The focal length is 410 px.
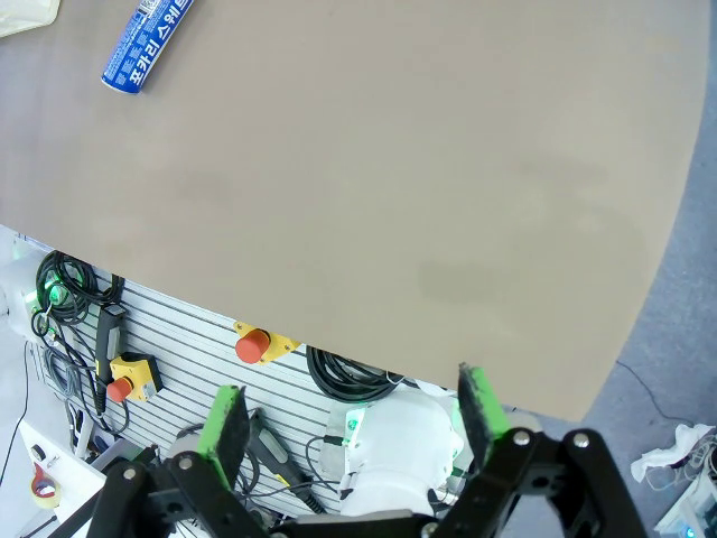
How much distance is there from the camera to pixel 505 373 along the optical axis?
39.6cm

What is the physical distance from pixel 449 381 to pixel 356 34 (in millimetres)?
358

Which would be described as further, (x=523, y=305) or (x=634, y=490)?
(x=634, y=490)

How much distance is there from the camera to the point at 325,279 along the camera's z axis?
40.6 cm

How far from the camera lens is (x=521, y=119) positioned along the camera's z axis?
319 millimetres

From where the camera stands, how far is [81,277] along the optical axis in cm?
65.2

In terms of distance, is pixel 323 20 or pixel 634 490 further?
pixel 634 490

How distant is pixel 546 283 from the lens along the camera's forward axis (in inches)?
14.13

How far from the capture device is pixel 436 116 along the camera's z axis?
0.335 m

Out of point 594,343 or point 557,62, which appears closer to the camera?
point 557,62

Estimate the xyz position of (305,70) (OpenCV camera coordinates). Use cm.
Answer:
(-5.1, -19.3, 34.5)

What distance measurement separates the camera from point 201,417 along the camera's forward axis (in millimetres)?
699

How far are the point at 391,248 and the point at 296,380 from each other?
0.334m

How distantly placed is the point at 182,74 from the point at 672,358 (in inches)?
65.65

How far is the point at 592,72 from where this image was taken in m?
0.290

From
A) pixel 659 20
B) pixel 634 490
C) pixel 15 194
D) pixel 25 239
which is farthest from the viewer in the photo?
pixel 634 490

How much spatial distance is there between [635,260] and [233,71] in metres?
0.442

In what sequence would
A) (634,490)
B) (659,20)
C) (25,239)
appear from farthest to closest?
1. (634,490)
2. (25,239)
3. (659,20)

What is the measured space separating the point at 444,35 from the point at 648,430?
169.1cm

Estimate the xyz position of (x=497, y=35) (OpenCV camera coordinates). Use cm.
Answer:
(12.3, -21.3, 30.0)

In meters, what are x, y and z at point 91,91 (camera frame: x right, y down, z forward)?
(-0.343, -0.235, 0.397)

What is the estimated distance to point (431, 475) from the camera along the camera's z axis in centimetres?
45.2

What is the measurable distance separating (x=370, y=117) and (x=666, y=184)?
294 mm
